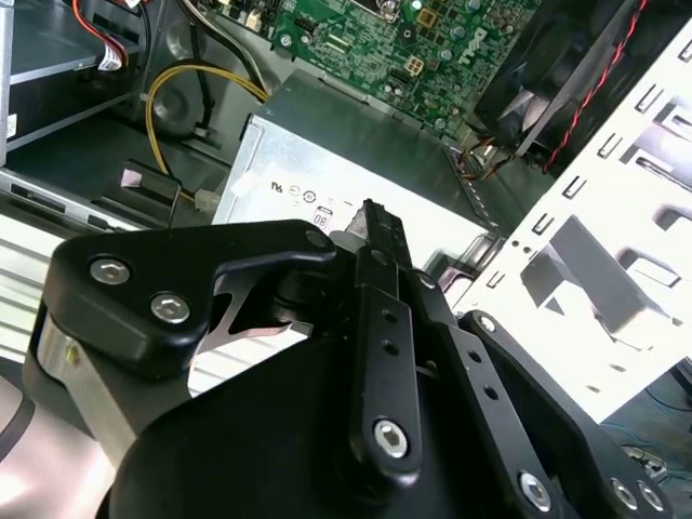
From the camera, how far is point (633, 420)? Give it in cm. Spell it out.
one hundred seventy-five centimetres

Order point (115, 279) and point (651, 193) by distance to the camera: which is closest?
point (115, 279)

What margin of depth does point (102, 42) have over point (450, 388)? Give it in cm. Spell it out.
seventeen centimetres

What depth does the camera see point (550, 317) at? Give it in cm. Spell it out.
forty-five centimetres

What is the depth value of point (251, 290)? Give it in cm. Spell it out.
ten centimetres

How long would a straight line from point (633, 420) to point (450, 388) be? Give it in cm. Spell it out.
two hundred thirteen centimetres

